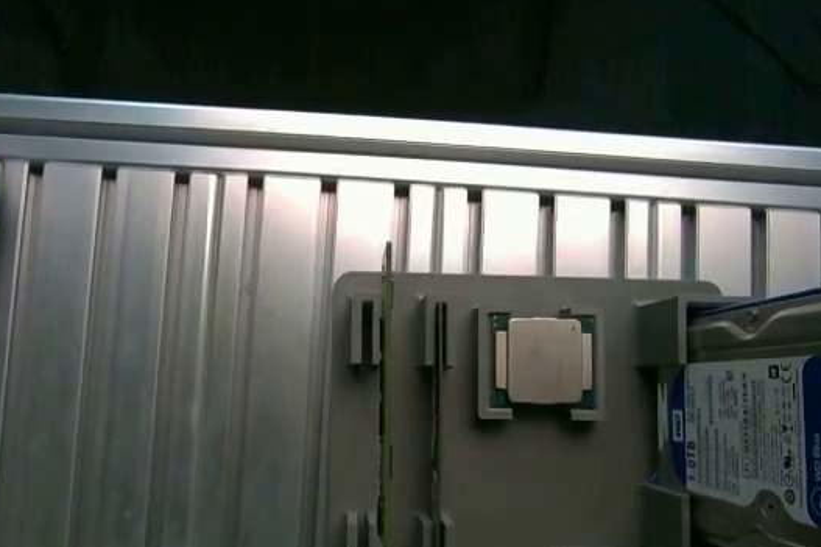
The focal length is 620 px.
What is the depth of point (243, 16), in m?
1.225
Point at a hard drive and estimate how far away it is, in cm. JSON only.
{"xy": [759, 407], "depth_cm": 23.7}
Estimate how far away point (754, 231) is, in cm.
34.1
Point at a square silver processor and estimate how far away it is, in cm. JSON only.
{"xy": [546, 357], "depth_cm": 30.6}
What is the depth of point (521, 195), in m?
0.337
